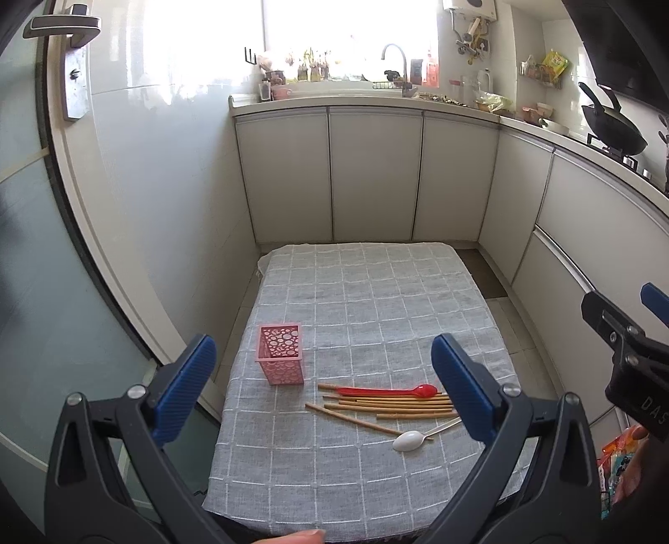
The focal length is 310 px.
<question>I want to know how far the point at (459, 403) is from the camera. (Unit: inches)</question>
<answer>Roughly 2.6 in from the viewpoint.</answer>
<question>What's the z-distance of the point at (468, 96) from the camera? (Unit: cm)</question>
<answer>Somewhere near 104.7 cm.</answer>
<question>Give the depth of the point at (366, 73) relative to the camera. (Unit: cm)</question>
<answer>Around 103.6 cm.</answer>
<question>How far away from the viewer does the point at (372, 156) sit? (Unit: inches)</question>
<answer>37.6 in, roughly.</answer>
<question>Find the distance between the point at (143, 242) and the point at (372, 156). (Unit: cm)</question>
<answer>About 85.9 cm, straight-line.</answer>
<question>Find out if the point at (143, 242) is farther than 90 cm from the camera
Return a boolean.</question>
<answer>false</answer>
